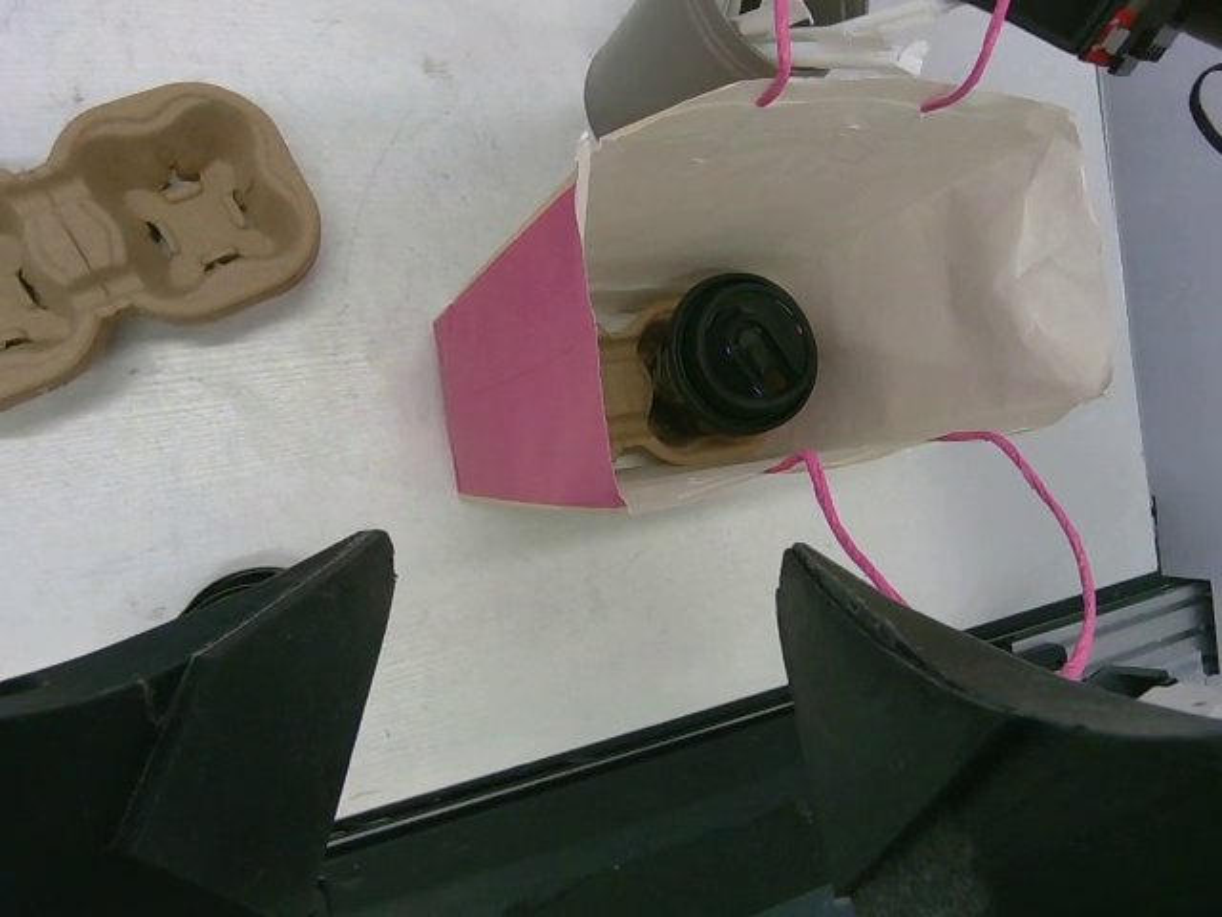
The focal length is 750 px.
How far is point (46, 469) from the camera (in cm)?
38.5
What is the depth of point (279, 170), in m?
0.376
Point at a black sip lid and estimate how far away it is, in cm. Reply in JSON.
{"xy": [739, 362], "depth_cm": 40.3}
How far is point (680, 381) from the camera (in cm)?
40.7
